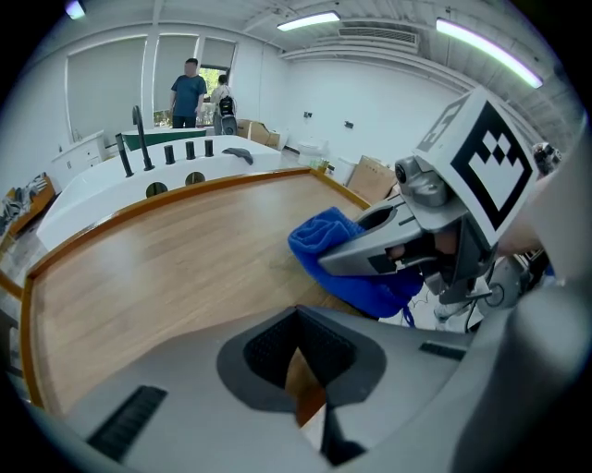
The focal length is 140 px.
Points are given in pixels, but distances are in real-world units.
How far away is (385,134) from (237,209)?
3.309m

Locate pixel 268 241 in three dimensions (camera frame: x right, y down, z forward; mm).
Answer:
(-33, 4, 176)

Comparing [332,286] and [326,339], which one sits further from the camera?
[332,286]

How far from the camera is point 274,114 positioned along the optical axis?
3225 millimetres

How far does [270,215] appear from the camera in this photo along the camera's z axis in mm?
209

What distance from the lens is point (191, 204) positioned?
0.178 m

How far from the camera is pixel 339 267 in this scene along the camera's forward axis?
0.413ft

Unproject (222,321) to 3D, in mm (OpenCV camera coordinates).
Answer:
(-63, 73, 104)

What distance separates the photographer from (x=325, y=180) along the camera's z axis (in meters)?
0.344

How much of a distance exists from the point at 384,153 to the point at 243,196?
3216 mm

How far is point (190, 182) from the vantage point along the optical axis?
0.602 metres

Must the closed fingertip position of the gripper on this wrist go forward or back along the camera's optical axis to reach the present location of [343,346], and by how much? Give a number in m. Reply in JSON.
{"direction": "back", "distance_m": 0.052}

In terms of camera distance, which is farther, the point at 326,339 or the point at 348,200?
the point at 348,200

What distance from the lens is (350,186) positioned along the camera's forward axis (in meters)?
2.218

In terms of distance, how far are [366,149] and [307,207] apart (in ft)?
10.553

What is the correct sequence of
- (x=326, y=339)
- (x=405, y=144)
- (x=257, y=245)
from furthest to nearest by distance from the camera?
(x=405, y=144)
(x=257, y=245)
(x=326, y=339)

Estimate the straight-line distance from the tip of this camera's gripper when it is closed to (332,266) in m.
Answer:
0.044

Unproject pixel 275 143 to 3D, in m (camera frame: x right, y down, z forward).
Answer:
(-0.441, -2.117, 2.769)

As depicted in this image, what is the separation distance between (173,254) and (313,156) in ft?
10.806

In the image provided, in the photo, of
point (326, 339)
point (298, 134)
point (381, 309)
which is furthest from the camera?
point (298, 134)

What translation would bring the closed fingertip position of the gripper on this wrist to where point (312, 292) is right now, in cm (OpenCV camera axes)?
(1.1, 0.6, 3.6)

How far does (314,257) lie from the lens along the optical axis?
144mm

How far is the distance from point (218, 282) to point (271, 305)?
0.057 metres

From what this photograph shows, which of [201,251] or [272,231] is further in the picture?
[272,231]

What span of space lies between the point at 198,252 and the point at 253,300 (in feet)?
0.271

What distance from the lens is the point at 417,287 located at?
10.7 cm

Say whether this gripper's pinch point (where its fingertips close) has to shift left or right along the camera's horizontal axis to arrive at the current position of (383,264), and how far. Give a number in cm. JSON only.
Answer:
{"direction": "right", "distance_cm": 6.0}
